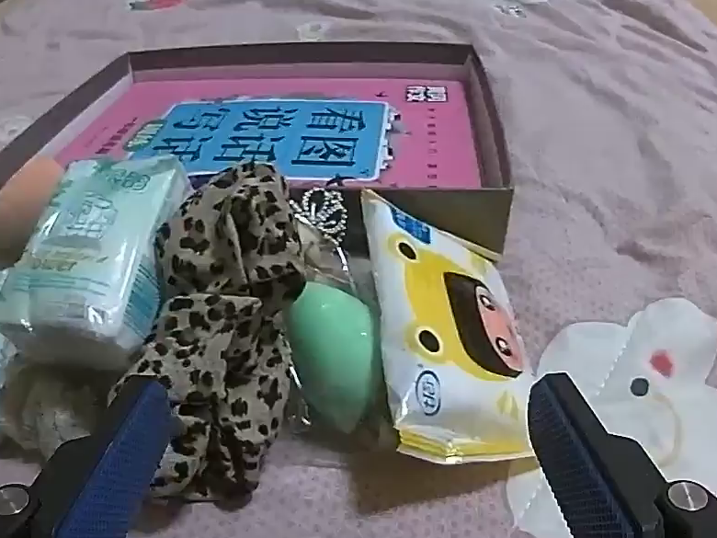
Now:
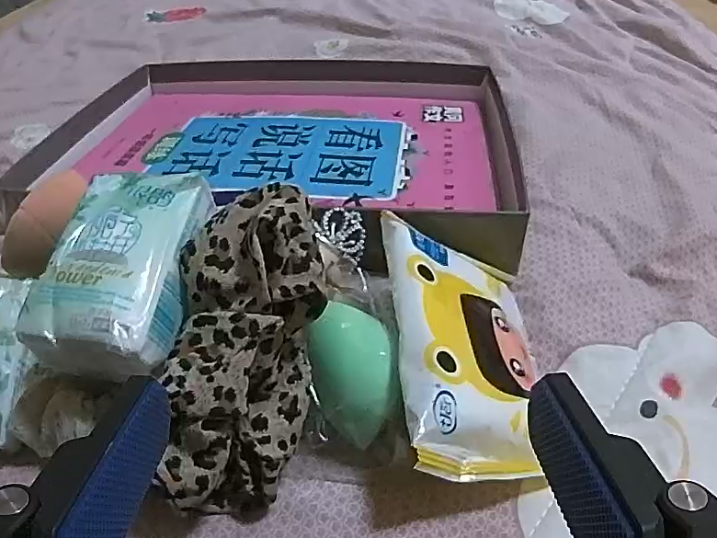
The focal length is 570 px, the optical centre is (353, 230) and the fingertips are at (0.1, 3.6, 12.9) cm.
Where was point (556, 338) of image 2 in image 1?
[543, 317]
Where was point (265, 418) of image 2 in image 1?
[244, 403]
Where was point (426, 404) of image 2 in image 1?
[409, 384]
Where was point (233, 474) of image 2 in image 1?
[213, 460]
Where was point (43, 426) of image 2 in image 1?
[25, 416]
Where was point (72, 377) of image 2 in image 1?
[50, 366]
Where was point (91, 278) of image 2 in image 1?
[66, 264]
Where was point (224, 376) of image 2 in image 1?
[201, 360]
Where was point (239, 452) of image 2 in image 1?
[219, 437]
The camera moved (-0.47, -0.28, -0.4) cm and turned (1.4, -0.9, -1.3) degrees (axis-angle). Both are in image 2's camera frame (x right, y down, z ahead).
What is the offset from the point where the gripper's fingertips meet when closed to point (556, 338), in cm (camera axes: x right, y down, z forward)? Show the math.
In image 1: (543, 317)
Lens distortion: small
Corrected for the turn = (543, 317) rotated by (-1.4, 0.9, 1.3) degrees = (552, 336)
Parallax in x = 552 - 556 = -4 px, too small to triangulate
Depth ≈ 24.2 cm
Right of the camera ≈ 9.1 cm
Down from the camera ≈ 4.8 cm
From the fingertips = (right, down, depth) - fingertips = (9.1, 4.8, 24.2) - (0.1, 3.6, 12.9) = (9.0, 1.2, 11.3) cm
Between the fingers? no
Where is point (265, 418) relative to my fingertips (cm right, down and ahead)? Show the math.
In image 1: (244, 403)
Lens distortion: small
Corrected for the turn = (244, 403) rotated by (-1.4, 0.9, 1.3) degrees = (248, 415)
Parallax in x = 248 - 265 = -17 px
Pixels from centre = 248 - 353 = -105 px
Depth = (focal length * move right - pixels from centre * move ahead) / parallax = (570 * (-0.47) - (-105) * (-0.4)) / (-17) = (-267.9 - 42) / (-17) = -309.9 / (-17) = 18.2 cm
Right of the camera ≈ -3.0 cm
Down from the camera ≈ 6.3 cm
From the fingertips = (right, down, depth) - fingertips = (-3.0, 6.3, 18.2) - (0.1, 3.6, 12.9) = (-3.1, 2.7, 5.3) cm
Between the fingers? no
